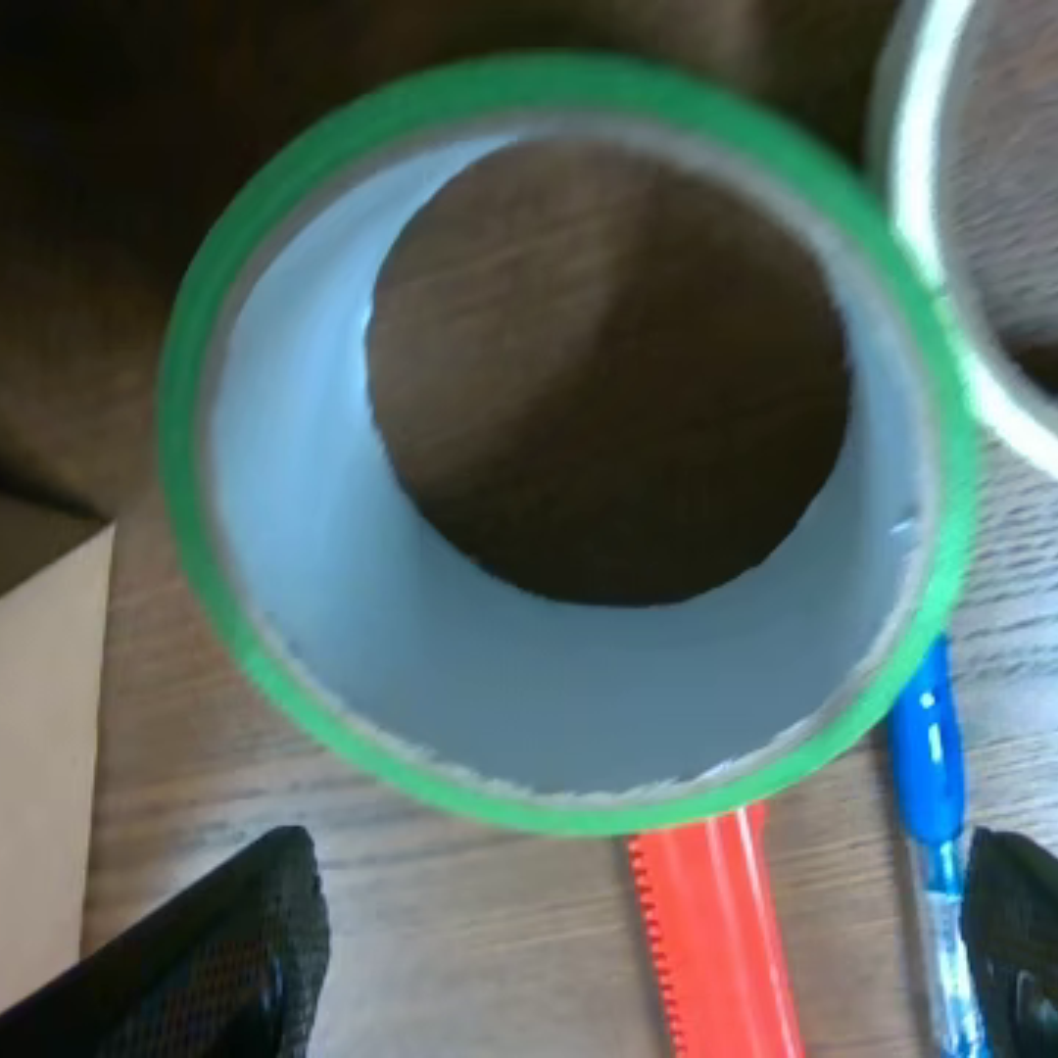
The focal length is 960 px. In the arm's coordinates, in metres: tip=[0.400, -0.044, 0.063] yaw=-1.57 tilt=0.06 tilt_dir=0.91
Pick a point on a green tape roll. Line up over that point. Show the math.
Green tape roll: pixel (562, 718)
Going straight down, the gripper lands at: (671, 572)
Offset right in the image ≈ -0.014 m
Offset up in the image ≈ -0.007 m
Image right, in the arm's axes = (cos(yaw), sin(yaw)) = (cos(-1.57), sin(-1.57)) = (0.001, -1.000)
Image up, in the arm's axes = (-sin(yaw), cos(yaw)) = (1.000, 0.001)
Move = offset right * image right + offset up * image up = -0.014 * (0.001, -1.000) + (-0.007) * (1.000, 0.001) = (-0.007, 0.014) m
Goal = tip + move = (0.400, -0.044) + (-0.007, 0.014) = (0.393, -0.030) m
Distance to move = sqrt((-0.007)^2 + 0.014^2) = 0.016 m
Lined up to begin with (within 0.02 m)? 0.016 < 0.02, so yes
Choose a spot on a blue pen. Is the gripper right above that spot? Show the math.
Blue pen: pixel (924, 724)
Going straight down, the gripper lands at: (671, 572)
Offset right in the image ≈ 0.043 m
Offset up in the image ≈ -0.023 m
Image right, in the arm's axes = (cos(yaw), sin(yaw)) = (cos(-1.57), sin(-1.57)) = (0.001, -1.000)
Image up, in the arm's axes = (-sin(yaw), cos(yaw)) = (1.000, 0.001)
Move = offset right * image right + offset up * image up = 0.043 * (0.001, -1.000) + (-0.023) * (1.000, 0.001) = (-0.023, -0.043) m
Goal = tip + move = (0.400, -0.044) + (-0.023, -0.043) = (0.377, -0.087) m
Distance to move = sqrt((-0.023)^2 + (-0.043)^2) = 0.049 m
Lined up (within 0.02 m)? 0.049 >= 0.02, so no
